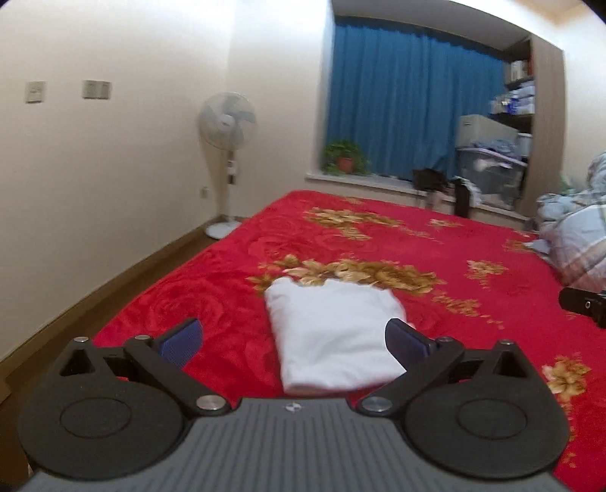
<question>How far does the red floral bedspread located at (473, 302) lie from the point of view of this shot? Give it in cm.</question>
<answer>It's 62.3 cm away.</answer>
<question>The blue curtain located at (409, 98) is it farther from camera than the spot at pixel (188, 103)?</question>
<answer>yes</answer>
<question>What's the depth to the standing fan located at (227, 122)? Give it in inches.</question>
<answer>70.4 in or so.</answer>
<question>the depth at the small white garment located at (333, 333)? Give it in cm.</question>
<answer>I'd estimate 41.3 cm.</answer>
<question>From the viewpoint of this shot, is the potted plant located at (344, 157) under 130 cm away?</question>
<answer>no</answer>
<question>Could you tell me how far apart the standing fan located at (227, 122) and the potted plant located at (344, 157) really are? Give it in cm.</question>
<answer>Close to 107.3 cm.</answer>
